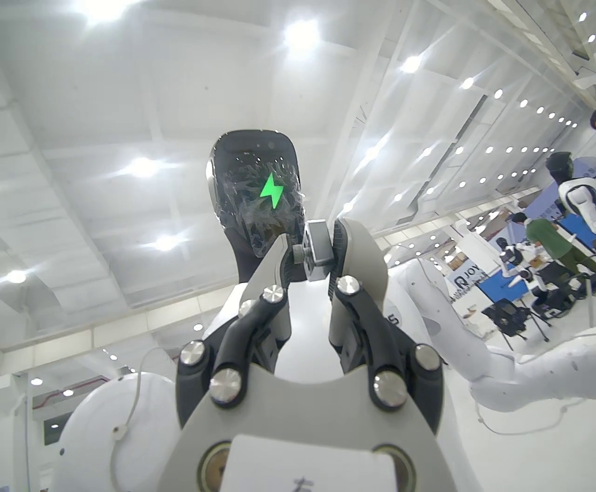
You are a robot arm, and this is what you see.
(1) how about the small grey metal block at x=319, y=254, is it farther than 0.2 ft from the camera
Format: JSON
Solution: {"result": true}
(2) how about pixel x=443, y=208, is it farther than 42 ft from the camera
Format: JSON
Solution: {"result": false}
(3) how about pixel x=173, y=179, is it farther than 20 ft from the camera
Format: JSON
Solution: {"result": false}
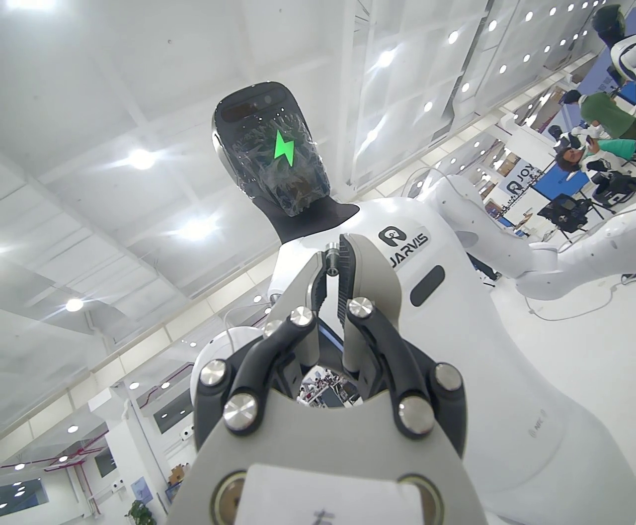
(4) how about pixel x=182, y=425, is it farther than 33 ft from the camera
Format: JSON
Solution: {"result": false}
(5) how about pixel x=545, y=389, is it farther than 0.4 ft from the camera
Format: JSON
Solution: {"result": true}
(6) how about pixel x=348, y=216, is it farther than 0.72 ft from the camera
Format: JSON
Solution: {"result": true}
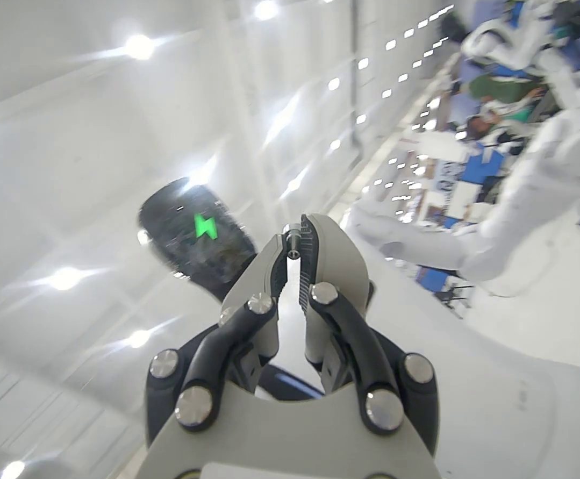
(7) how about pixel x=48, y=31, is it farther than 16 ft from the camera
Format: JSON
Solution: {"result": false}
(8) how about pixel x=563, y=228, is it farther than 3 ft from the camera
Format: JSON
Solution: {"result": true}
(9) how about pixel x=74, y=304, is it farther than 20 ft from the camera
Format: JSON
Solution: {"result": false}
